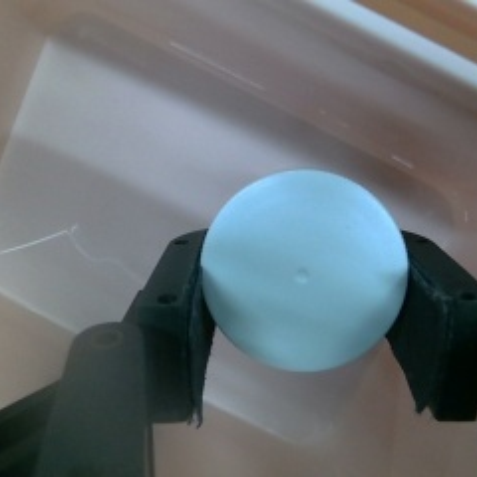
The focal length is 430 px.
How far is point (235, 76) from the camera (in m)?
0.188
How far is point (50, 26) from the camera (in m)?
0.191
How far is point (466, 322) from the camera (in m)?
0.071
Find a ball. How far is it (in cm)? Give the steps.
Position in the image: (303, 257)
Edge pixels: (201, 271), (406, 271)
Size in the image = 406 - 201 = 205 px
Real size ≈ 3.9 cm
Distance = focal length × real size / size in the image = 430 × 3.9 / 205 = 8.2 cm
